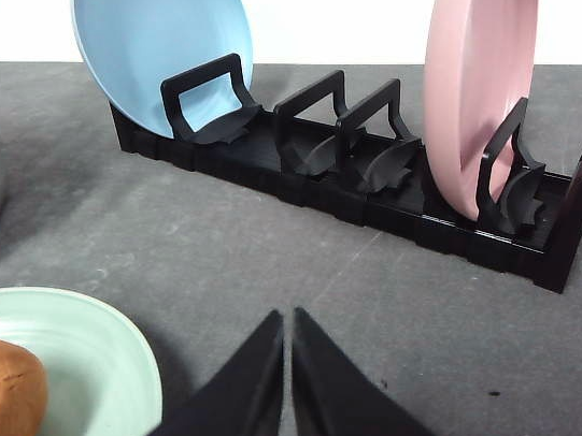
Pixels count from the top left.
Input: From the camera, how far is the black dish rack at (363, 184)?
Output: 36.4 cm
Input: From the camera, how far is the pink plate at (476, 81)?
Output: 35.2 cm
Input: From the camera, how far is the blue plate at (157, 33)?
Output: 46.6 cm
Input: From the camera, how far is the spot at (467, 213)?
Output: 30.5 cm
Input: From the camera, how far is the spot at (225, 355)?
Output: 27.0 cm
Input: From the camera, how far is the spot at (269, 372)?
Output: 9.2 cm
